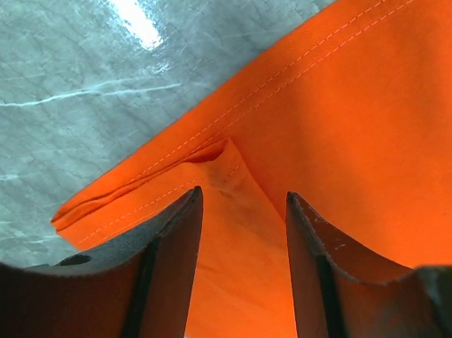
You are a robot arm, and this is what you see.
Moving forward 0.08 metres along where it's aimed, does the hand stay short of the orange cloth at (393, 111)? no
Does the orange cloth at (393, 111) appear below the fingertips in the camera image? no
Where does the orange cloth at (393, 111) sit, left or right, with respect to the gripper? right
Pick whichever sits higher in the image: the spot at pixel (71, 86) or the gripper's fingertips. the spot at pixel (71, 86)
